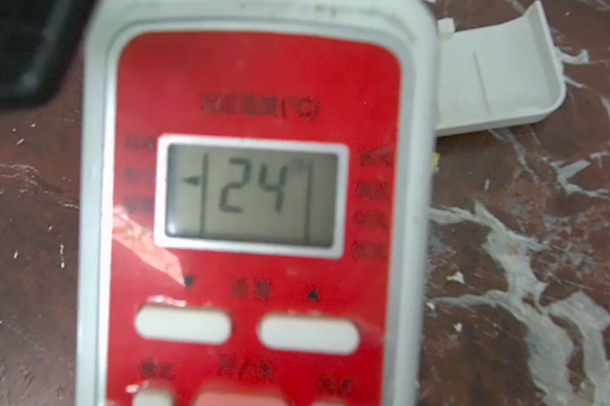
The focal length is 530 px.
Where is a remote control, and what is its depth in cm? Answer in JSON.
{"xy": [250, 302], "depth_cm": 7.9}
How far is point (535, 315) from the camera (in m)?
0.159
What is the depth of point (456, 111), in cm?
17.7
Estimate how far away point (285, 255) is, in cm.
7.8
